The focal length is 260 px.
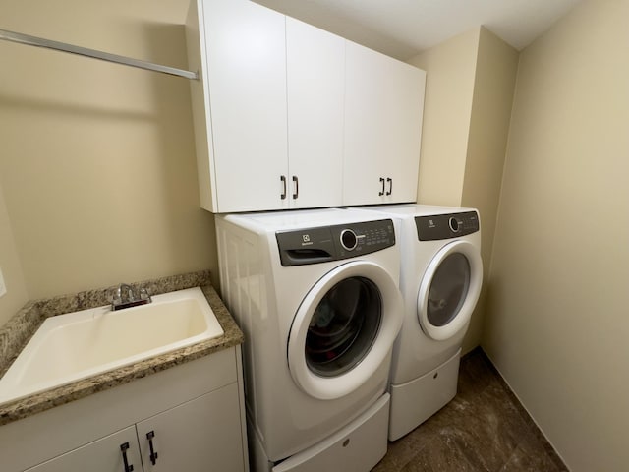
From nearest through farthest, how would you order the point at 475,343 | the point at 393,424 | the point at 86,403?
1. the point at 86,403
2. the point at 393,424
3. the point at 475,343

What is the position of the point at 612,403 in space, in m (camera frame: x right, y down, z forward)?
(1.29, 0.72, 1.11)

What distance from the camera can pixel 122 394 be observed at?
812 mm

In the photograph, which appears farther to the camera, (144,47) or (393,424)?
(393,424)

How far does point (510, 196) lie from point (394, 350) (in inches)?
55.4

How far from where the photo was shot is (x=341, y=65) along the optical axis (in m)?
1.33

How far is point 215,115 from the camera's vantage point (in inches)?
41.5

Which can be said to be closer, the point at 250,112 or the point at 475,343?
the point at 250,112

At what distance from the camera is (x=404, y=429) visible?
1.46m

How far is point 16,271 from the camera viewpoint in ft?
3.46

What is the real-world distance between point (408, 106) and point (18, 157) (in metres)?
1.97

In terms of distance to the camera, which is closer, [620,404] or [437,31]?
[620,404]

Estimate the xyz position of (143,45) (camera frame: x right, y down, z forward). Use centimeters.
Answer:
(-79, -88, 119)

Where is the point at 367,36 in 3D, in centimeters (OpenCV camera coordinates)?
(33, -125, 161)

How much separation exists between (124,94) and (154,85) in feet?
0.47

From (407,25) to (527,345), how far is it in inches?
82.9

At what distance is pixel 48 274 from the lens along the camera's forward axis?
1.15 m

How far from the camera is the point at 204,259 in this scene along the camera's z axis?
1486 millimetres

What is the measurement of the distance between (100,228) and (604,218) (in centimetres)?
234

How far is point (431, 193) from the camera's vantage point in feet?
5.84

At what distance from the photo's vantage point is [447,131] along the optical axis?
1649mm

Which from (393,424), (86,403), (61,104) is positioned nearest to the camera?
(86,403)

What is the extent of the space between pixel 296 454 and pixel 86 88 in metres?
1.77
